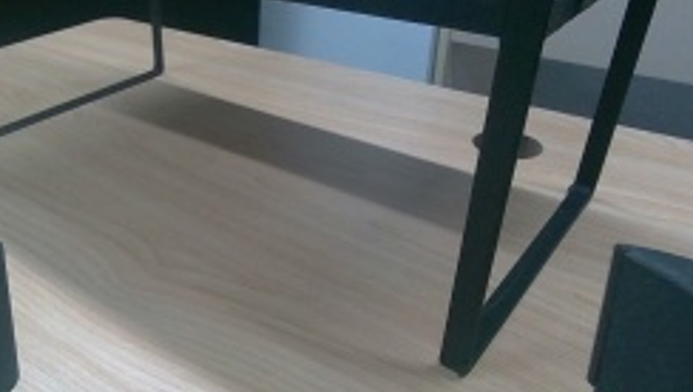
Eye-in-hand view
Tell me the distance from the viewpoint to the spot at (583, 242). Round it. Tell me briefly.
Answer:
49 centimeters, roughly.
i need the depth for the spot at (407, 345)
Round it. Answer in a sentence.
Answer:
The camera is 38 centimeters from the spot at (407, 345).
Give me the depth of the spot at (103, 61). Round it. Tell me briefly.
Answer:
83 centimeters or so.
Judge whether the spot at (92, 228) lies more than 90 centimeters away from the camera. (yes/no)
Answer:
No.
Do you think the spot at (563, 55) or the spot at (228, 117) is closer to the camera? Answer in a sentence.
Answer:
The closer one is the spot at (228, 117).
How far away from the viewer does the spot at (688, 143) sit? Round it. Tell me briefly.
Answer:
Close to 65 centimeters.
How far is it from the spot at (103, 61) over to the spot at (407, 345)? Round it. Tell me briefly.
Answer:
Best guess: 65 centimeters.
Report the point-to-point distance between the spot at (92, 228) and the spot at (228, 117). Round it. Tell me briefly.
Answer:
Close to 24 centimeters.
